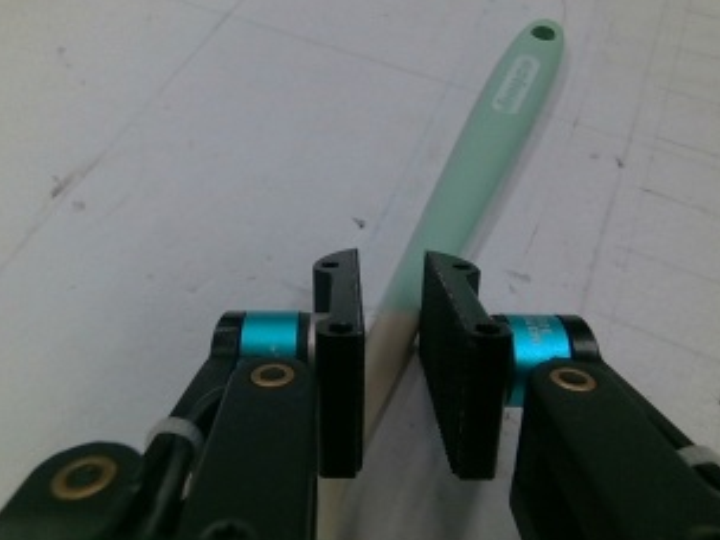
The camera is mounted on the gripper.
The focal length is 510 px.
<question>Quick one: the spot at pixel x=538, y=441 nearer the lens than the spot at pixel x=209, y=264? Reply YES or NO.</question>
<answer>YES</answer>
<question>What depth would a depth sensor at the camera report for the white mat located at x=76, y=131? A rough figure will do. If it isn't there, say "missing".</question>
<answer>Approx. 13 cm</answer>
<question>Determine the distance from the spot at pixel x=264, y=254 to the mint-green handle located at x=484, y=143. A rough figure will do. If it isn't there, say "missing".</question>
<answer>Approx. 6 cm</answer>
